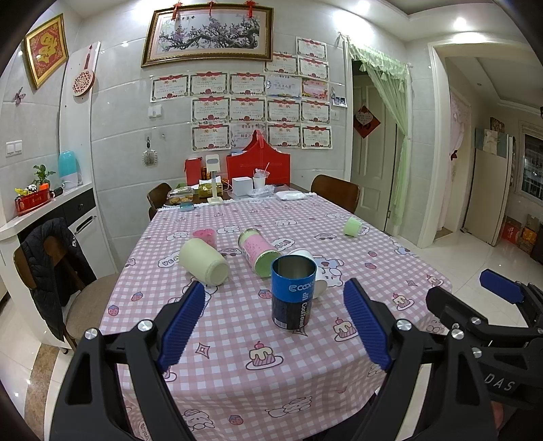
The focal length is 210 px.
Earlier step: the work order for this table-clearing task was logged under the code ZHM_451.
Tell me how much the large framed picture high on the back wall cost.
I can't tell what the framed picture cost from a photo.

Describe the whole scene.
A long table with a checked, cartoon-patterned cloth stands in a bright room with pale walls and has several cup-like or cylindrical items on it. Rows of certificate-like sheets hang on the back wall below a large framed picture, with a green curtain by a doorway to the right. Black robotic gripper parts reach in from the bottom and right of the view.

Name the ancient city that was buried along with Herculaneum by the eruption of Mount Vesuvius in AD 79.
Pompeii

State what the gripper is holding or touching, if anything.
Nothing that I can see.

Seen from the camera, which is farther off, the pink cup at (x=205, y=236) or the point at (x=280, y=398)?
The pink cup at (x=205, y=236)

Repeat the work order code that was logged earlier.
ZHM_451

